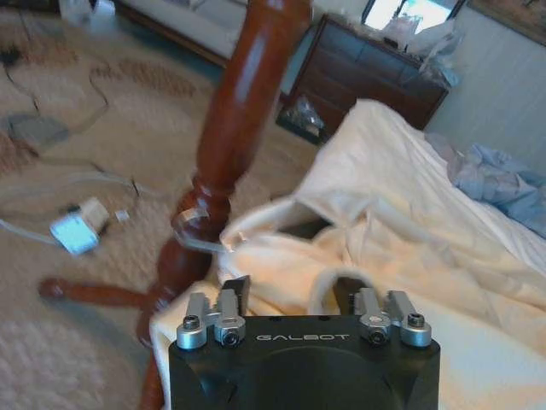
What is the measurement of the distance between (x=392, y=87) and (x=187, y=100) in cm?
156.0

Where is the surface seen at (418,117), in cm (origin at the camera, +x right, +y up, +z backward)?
(113.5, 73.5, -264.9)

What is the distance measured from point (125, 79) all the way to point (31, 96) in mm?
689

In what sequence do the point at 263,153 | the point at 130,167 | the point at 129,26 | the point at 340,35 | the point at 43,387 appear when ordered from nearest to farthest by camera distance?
the point at 43,387 < the point at 130,167 < the point at 263,153 < the point at 340,35 < the point at 129,26

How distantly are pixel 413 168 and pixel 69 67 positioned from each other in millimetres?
1967

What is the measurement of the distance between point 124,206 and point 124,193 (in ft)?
0.255

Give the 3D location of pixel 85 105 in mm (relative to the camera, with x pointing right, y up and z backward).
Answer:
(-925, 514, -1635)

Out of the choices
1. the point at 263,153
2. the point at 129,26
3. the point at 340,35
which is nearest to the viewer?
the point at 263,153

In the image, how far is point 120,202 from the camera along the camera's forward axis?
3.938 ft

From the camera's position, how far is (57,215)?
3.401 feet

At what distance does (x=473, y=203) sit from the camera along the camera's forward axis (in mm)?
806

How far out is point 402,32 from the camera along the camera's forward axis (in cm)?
256.8

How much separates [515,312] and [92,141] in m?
1.534

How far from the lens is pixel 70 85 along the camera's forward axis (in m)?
1.733

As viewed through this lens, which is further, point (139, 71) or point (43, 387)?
point (139, 71)

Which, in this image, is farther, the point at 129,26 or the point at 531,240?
the point at 129,26

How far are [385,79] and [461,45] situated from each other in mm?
769

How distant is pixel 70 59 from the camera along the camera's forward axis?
199.4cm

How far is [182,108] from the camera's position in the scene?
212.3 cm

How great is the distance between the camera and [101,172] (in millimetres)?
1290

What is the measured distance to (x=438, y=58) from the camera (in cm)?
244.8

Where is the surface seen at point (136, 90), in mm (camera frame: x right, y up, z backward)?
(-843, 735, -2046)

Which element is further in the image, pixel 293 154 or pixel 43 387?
pixel 293 154
